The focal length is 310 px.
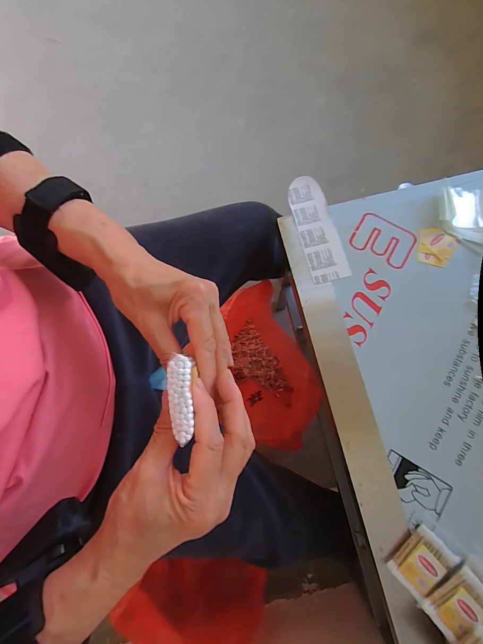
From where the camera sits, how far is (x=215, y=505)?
0.637ft

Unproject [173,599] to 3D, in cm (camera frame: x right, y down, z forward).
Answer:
(-16.2, 66.0, 72.8)

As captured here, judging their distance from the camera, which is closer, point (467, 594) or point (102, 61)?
point (467, 594)

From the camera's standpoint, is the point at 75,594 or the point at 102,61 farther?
the point at 102,61

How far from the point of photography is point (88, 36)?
4.264 feet

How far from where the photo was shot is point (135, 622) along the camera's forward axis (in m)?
0.588

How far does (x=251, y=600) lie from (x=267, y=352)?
576 mm

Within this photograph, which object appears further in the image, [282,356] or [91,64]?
[91,64]

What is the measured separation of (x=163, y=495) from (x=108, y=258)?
17.6 cm

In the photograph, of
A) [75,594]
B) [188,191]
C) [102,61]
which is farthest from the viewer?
[102,61]

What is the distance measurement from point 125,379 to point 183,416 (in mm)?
178

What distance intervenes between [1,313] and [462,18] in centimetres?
180.0

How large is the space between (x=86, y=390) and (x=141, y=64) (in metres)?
1.563

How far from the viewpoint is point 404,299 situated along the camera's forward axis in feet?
1.531

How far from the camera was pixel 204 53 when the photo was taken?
126.0 cm

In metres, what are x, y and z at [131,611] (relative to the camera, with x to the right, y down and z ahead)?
(-0.220, 0.578, 0.610)

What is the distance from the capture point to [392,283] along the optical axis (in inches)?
18.61

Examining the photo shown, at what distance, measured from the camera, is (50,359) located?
265mm

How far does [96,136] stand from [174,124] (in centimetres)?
30.0

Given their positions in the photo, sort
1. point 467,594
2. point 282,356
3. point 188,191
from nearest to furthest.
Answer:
point 467,594 < point 282,356 < point 188,191

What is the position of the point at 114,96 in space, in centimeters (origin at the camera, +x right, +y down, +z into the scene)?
(-47.4, -84.0, 114.1)

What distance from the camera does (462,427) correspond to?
1.397 ft

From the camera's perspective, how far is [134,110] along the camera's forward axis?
1101mm
